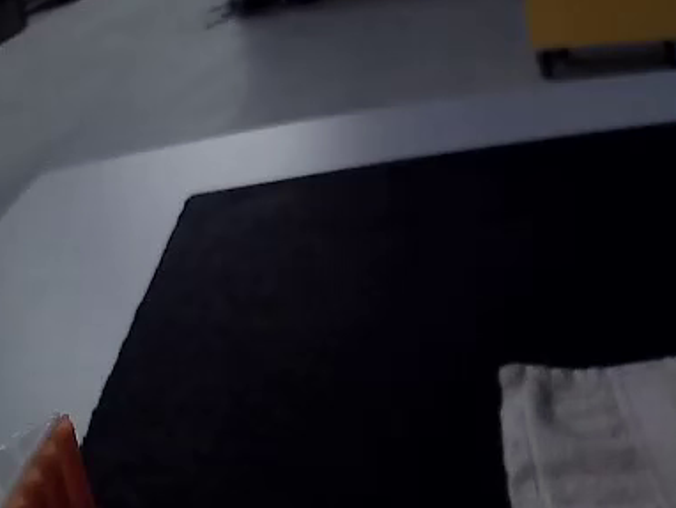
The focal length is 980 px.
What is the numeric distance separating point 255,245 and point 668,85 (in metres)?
0.507

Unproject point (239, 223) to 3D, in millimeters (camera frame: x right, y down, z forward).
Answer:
(-84, -26, 824)

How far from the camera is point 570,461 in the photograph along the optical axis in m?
0.442

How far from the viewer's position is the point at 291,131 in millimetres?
1076

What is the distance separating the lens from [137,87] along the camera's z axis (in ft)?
15.969

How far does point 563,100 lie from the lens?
1.011 m

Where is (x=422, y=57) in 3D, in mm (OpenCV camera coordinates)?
(371, -896, 4376)

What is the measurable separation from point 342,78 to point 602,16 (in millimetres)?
1180

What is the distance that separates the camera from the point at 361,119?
106.7cm

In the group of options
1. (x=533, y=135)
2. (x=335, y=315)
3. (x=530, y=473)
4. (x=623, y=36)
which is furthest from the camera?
(x=623, y=36)

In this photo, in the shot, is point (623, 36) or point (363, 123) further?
point (623, 36)

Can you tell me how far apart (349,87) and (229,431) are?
368.7 cm

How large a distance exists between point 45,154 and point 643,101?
3529 mm

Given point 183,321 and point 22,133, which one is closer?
point 183,321

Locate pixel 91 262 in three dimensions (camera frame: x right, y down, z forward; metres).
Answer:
(-0.215, 0.006, 0.815)

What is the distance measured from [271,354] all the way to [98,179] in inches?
21.18

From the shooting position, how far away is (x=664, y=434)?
444mm

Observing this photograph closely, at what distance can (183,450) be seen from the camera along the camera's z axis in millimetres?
516

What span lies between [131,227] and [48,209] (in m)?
0.165

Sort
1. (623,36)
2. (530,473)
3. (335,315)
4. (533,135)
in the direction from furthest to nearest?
1. (623,36)
2. (533,135)
3. (335,315)
4. (530,473)

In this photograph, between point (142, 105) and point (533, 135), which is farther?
point (142, 105)

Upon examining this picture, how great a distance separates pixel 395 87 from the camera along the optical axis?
13.041 feet

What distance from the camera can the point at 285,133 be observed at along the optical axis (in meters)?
1.070
